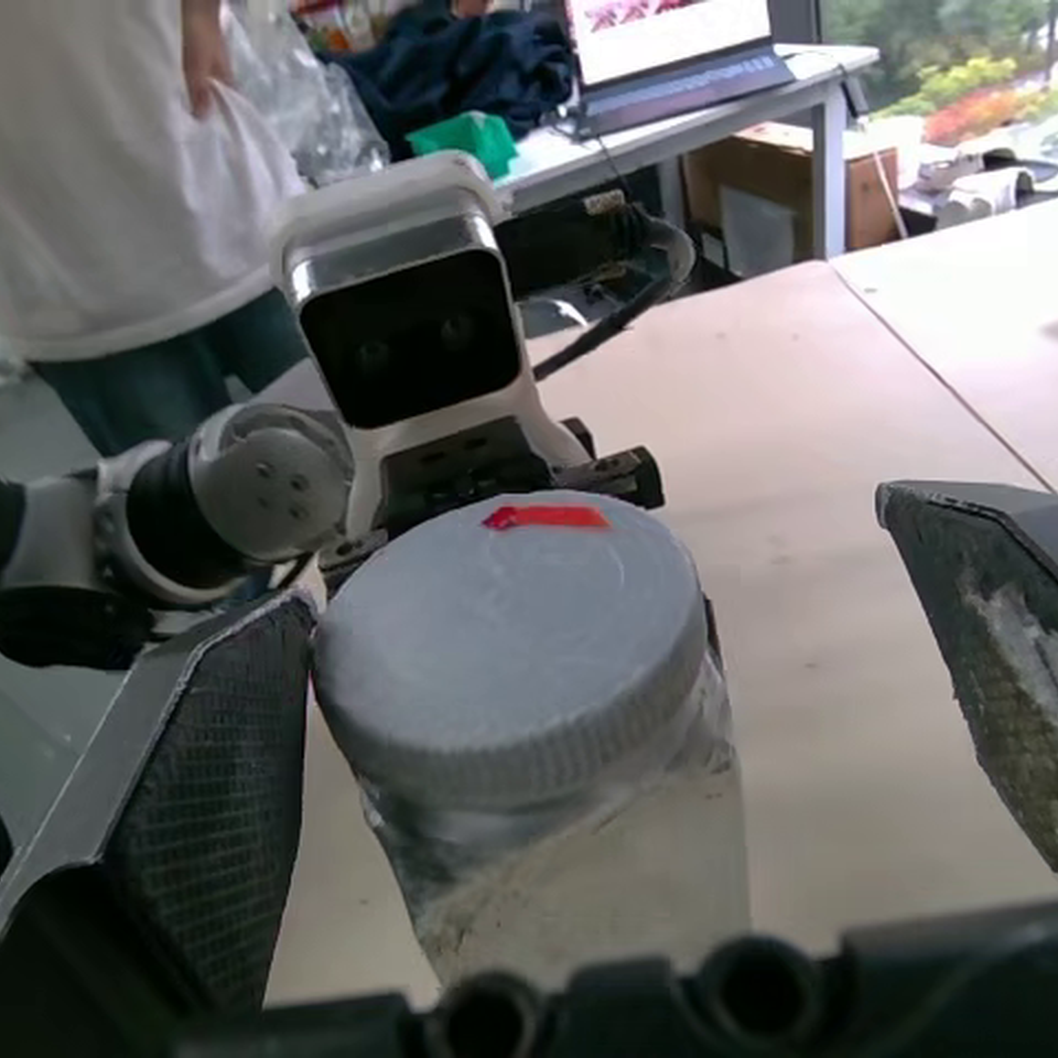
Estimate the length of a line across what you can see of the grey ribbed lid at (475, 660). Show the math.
Actual size ≈ 4.3 cm
Endpoints: (322, 703), (701, 599)
Size in the image = √((701 - 322)² + (703 - 599)²) = 393 px
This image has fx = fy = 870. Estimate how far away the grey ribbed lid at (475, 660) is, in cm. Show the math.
Depth = focal length · actual size / size in the image = 870 · 4.3 / 393 = 9.5 cm
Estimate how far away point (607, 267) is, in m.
0.205
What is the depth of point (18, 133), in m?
0.892
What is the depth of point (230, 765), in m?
0.076
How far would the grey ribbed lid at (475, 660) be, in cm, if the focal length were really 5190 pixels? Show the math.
Depth = focal length · actual size / size in the image = 5190 · 4.3 / 393 = 56.8 cm
